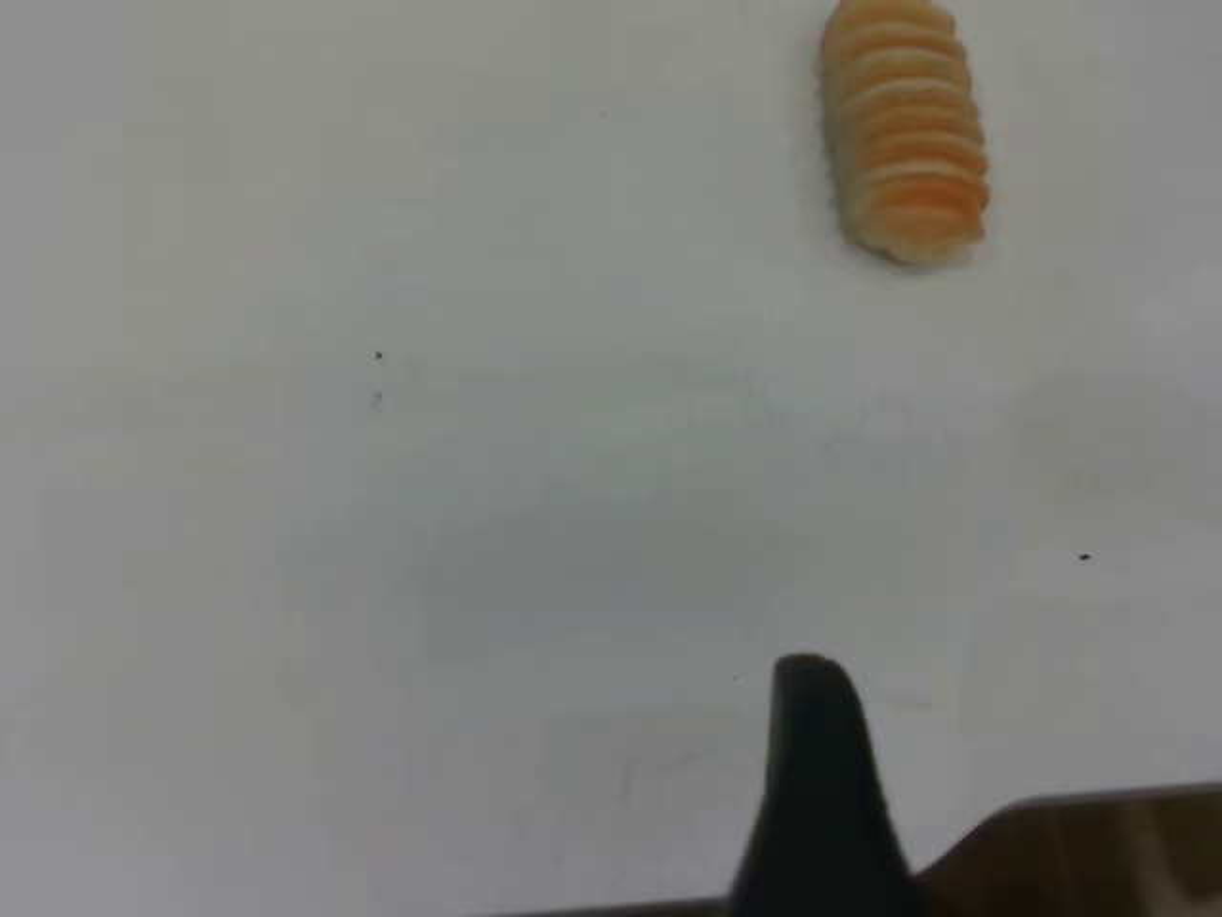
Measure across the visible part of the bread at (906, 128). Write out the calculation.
True span ≈ 6.5 cm
Edges: (829, 140), (978, 118)
Span in the image = √((978 - 829)² + (140 - 118)²) = 151 px
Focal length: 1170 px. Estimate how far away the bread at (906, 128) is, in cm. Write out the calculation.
Depth = focal length · true span / span in the image = 1170 · 6.5 / 151 = 50.4 cm
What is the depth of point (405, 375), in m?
0.495
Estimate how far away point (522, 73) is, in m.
0.572
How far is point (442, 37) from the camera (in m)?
0.582
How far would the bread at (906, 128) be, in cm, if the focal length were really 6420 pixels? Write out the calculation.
Depth = focal length · true span / span in the image = 6420 · 6.5 / 151 = 276.4 cm
